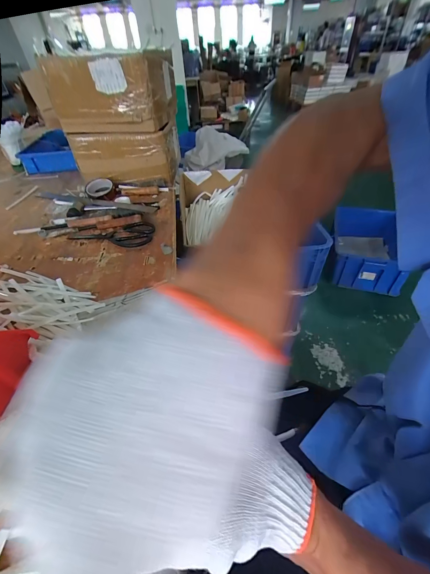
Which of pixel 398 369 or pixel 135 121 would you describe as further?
pixel 135 121

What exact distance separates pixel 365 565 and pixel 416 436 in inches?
5.59

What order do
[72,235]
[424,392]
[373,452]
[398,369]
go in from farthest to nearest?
1. [72,235]
2. [373,452]
3. [398,369]
4. [424,392]

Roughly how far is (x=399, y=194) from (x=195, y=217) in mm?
827

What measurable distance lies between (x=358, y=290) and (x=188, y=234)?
126.7cm

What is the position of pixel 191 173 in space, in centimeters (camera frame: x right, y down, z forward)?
(-8.9, -43.2, 96.5)

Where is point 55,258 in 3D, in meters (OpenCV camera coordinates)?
(-0.399, -0.070, 0.632)

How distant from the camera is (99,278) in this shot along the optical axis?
0.564 m

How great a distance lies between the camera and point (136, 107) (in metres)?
0.817

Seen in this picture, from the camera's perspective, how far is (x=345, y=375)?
1.200m

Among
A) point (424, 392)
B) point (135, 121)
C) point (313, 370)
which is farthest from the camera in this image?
point (313, 370)

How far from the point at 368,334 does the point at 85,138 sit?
156.7cm

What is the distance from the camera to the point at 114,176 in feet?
3.240

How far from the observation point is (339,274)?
158.3cm

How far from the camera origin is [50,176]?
1169 millimetres

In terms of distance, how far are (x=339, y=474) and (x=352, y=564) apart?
224 millimetres

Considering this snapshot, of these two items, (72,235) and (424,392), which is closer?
(424,392)

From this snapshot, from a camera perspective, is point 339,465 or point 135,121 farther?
point 135,121

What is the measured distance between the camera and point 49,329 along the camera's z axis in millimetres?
443

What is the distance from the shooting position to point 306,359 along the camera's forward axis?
1.282 metres

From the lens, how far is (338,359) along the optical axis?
1.269 metres

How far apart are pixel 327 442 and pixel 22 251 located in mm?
812

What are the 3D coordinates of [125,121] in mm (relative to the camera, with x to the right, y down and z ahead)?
(-311, -572, 875)
